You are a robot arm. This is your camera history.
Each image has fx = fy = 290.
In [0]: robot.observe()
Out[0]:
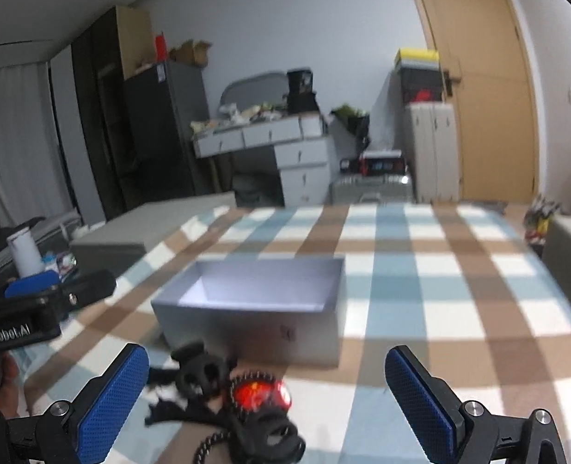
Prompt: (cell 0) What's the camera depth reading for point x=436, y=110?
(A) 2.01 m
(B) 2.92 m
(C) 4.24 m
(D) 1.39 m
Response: D

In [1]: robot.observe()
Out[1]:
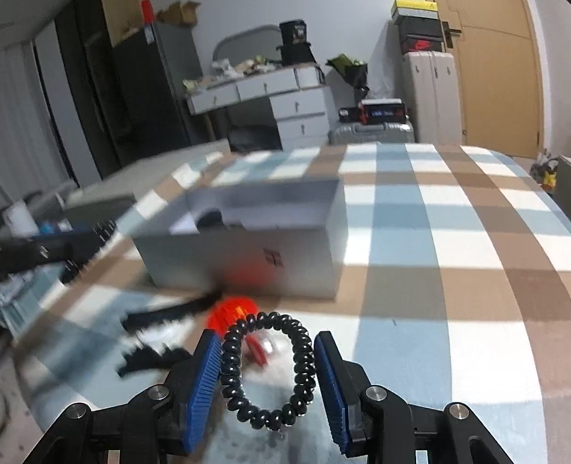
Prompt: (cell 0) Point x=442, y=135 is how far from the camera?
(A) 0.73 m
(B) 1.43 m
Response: B

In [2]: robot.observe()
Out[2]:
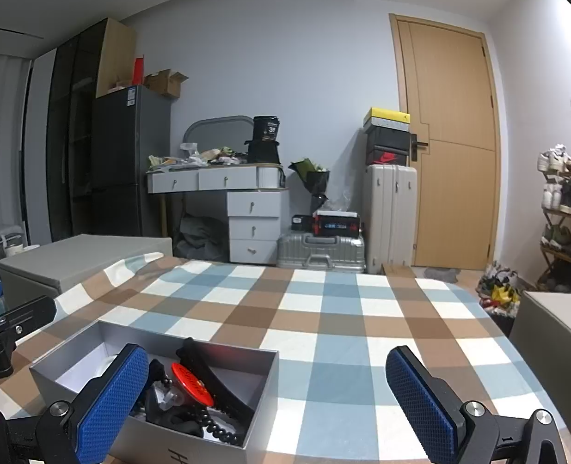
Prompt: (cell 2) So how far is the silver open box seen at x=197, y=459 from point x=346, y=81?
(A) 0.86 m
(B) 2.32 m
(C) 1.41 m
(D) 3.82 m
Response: B

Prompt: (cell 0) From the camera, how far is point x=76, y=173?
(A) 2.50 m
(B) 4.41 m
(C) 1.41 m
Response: A

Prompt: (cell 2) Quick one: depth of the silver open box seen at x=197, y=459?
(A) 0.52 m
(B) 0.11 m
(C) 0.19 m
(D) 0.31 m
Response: B

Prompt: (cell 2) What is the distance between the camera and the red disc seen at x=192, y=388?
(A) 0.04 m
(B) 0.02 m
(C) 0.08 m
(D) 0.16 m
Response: D

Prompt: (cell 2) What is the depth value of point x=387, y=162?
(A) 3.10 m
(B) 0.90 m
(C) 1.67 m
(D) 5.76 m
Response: C

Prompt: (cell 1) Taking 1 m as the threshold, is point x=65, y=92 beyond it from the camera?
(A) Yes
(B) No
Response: A

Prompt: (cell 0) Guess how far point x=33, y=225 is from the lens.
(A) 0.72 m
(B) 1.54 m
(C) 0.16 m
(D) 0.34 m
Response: B

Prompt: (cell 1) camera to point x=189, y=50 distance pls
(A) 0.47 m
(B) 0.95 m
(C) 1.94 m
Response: C

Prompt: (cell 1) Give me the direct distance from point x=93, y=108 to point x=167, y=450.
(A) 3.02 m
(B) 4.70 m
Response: A

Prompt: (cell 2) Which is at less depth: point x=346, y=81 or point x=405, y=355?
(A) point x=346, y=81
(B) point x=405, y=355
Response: B

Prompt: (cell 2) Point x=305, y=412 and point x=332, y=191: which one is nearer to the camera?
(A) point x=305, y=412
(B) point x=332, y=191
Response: A

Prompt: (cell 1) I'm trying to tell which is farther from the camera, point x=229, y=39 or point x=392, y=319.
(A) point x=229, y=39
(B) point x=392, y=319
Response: A

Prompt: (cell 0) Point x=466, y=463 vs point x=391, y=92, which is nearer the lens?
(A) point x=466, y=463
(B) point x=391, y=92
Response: A

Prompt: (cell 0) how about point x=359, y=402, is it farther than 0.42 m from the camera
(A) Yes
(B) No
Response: B

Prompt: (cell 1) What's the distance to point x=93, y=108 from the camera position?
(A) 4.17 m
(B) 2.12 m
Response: B

